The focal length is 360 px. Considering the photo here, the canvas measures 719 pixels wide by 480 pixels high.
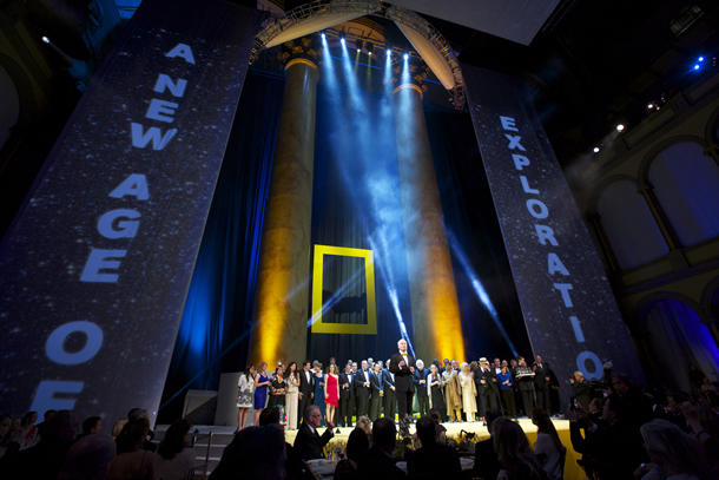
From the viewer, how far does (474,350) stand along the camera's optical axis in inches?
479

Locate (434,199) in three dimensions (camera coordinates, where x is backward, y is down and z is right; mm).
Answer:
(-10836, -1199, 2239)

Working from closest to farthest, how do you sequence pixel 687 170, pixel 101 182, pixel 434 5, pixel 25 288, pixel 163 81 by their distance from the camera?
1. pixel 25 288
2. pixel 101 182
3. pixel 163 81
4. pixel 434 5
5. pixel 687 170

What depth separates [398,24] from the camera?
34.7 feet

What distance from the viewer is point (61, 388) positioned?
145 inches

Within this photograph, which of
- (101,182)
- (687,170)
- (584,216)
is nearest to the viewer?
(101,182)

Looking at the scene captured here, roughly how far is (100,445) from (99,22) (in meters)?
11.2

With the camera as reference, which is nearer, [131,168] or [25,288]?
[25,288]

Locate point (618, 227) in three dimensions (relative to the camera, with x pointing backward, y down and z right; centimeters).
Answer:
(-1248, -45, 891)

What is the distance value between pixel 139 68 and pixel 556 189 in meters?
8.53

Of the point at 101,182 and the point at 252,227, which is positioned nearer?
the point at 101,182

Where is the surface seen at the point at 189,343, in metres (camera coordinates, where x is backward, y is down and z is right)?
(-9.02, 2.58, -4.24)

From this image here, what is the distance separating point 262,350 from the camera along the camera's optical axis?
742 cm

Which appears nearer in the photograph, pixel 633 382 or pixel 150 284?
pixel 150 284

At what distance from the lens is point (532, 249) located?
7125 mm

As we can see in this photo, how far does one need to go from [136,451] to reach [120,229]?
3.44 m

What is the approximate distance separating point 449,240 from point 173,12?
1068 cm

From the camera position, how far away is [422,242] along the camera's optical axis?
1020cm

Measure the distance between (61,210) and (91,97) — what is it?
1.93 metres

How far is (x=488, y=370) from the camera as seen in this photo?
725cm

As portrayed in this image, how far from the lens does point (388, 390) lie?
6887 millimetres

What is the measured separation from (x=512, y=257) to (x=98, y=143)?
6.99 metres

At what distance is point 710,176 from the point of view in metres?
9.84
